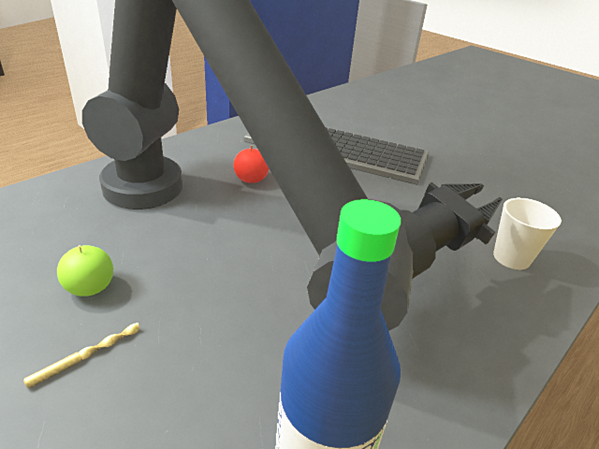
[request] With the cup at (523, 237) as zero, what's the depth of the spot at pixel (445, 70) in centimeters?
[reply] around 81.2 cm
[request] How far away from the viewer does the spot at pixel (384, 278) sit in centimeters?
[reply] around 24.5 cm
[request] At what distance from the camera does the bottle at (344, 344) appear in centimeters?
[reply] around 26.0 cm
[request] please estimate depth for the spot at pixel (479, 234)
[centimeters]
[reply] around 56.1 cm
